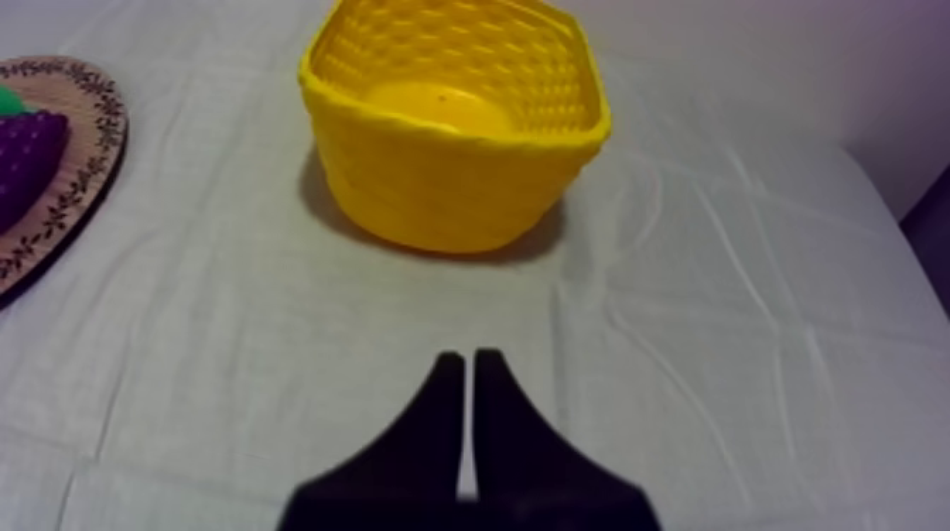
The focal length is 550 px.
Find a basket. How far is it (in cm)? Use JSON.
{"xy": [457, 100], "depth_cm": 45.3}
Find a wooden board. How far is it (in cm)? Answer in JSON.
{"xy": [61, 85], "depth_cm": 33.5}
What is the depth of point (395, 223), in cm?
31.9
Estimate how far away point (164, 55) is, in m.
0.402
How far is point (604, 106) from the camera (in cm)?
30.9
